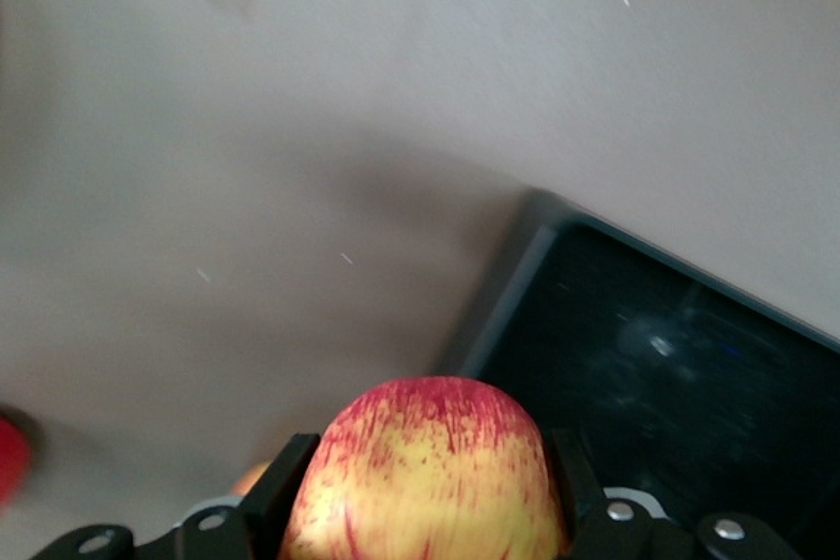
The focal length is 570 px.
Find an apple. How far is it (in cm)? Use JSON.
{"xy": [427, 490], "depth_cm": 11.0}
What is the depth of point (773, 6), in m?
0.319
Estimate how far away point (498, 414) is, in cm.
13.6
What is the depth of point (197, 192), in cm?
33.4
